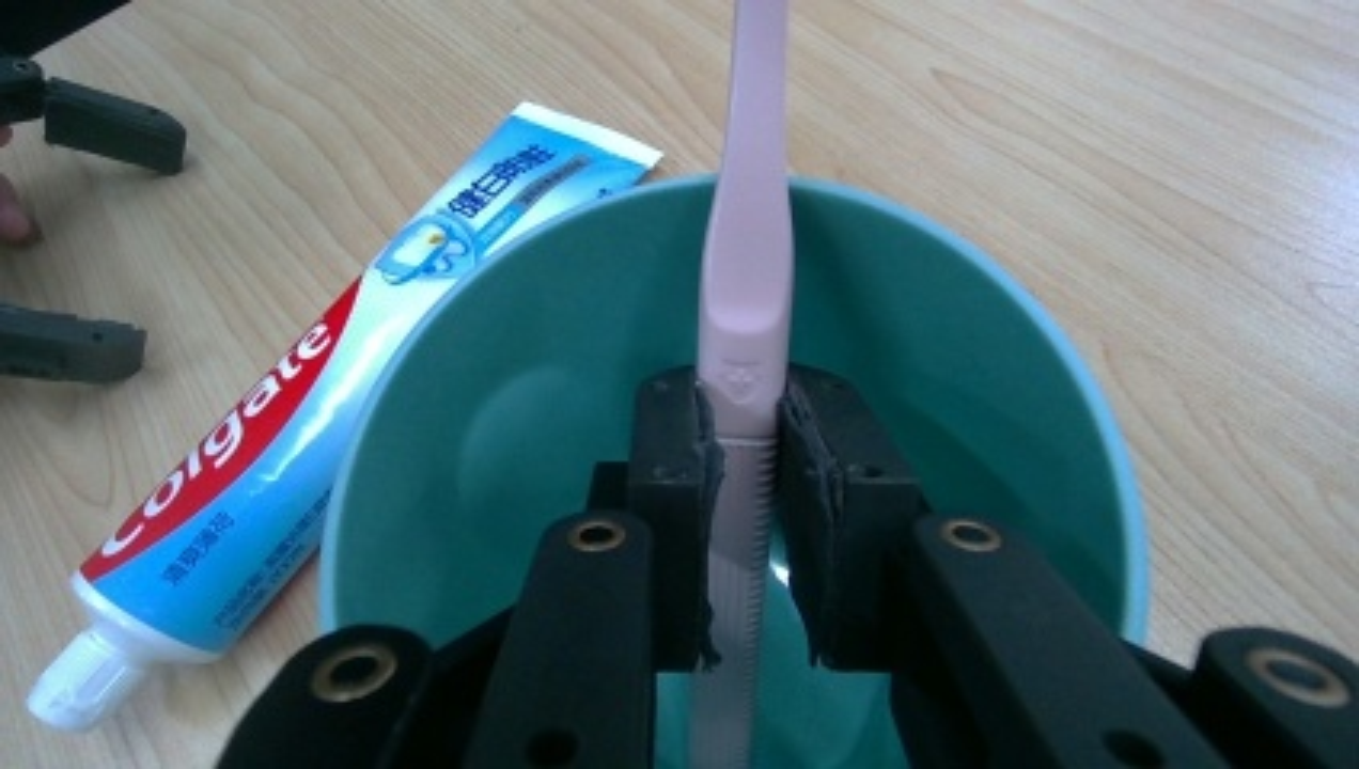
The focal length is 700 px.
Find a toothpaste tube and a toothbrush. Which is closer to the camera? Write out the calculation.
Toothpaste tube: pixel (206, 552), depth ≈ 15.9 cm
Toothbrush: pixel (748, 248), depth ≈ 8.3 cm
Compare the depths: 8.3 < 15.9
Answer: toothbrush
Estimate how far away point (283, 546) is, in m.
0.17
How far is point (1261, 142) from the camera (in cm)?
20.4
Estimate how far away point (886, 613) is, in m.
0.08
